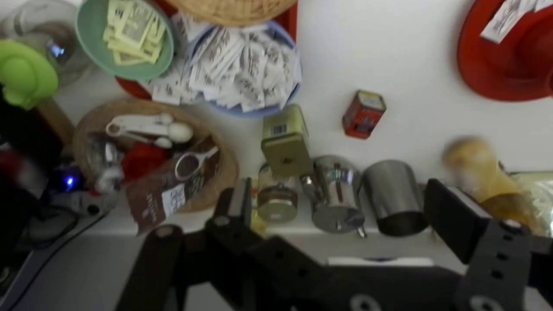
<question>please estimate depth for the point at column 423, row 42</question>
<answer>0.475 metres.</answer>
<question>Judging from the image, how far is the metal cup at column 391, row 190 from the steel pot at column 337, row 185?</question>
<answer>0.104 metres.</answer>
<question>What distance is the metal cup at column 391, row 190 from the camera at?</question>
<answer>0.606 metres.</answer>
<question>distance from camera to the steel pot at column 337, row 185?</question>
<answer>0.610 metres.</answer>
